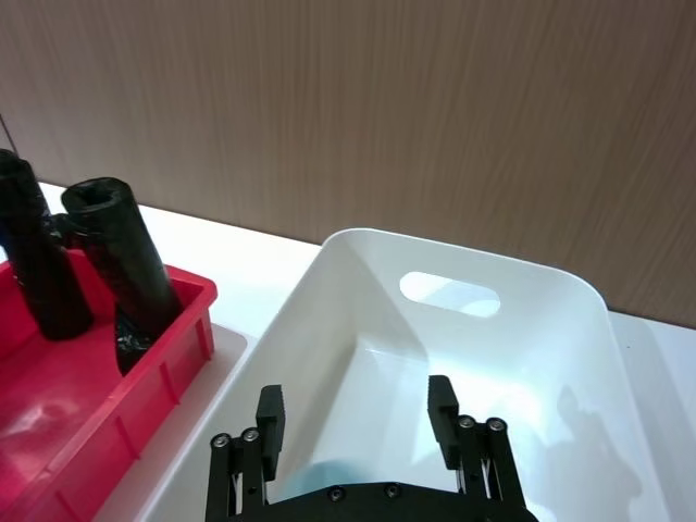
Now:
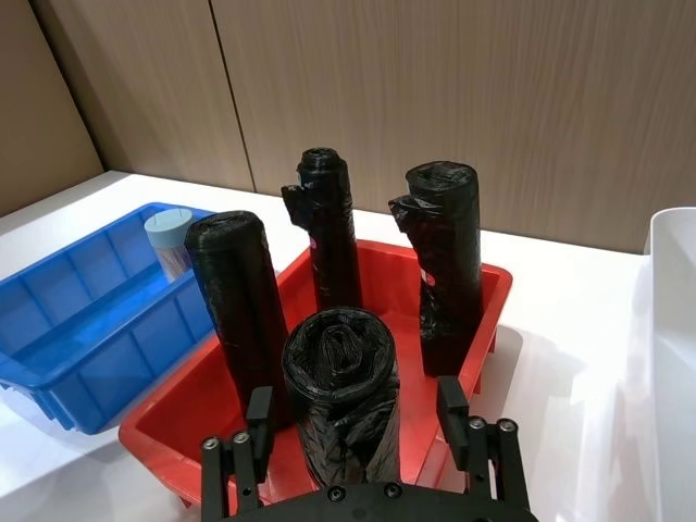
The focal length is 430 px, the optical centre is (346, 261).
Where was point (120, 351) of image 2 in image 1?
out of view
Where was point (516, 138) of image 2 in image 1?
[270, 143]
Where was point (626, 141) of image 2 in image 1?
[360, 155]
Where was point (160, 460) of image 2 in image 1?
out of view
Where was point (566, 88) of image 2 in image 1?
[304, 100]
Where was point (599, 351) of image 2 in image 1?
hidden
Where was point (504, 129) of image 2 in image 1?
[259, 134]
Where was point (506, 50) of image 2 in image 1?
[248, 56]
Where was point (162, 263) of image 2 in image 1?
out of view
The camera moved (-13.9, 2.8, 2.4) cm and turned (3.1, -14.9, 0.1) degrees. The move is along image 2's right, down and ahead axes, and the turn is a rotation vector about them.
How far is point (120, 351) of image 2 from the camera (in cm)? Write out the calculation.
Match in image 1: out of view, so can't triangulate
Estimated depth: about 32.8 cm
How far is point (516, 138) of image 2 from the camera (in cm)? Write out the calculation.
Match in image 1: (270, 143)
Lens distortion: small
Without the rotation = (270, 143) rotated by (-3.1, 14.9, -0.1) degrees = (383, 169)
Shift in x = 383 - 516 = -133 px
Pixels from centre = 383 - 346 = 37 px
Depth = (focal length * move right - pixels from centre * move ahead) / shift = (430 * (-13.9) - 37 * 2.4) / (-133) = (-5977 - 88.8) / (-133) = -6065.8 / (-133) = 45.6 cm
